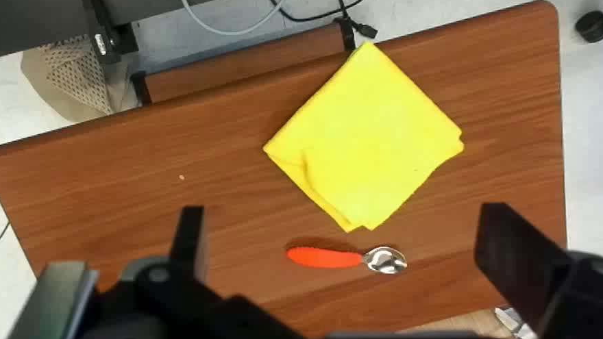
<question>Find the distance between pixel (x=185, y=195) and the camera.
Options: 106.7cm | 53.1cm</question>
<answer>53.1cm</answer>
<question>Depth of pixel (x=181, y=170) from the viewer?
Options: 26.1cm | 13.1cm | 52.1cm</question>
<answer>52.1cm</answer>
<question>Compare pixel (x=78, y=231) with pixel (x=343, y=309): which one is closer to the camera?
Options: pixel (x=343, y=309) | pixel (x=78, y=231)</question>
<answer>pixel (x=78, y=231)</answer>
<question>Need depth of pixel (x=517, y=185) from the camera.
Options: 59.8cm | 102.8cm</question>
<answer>59.8cm</answer>
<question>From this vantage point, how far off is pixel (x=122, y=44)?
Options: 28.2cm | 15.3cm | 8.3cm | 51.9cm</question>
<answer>51.9cm</answer>
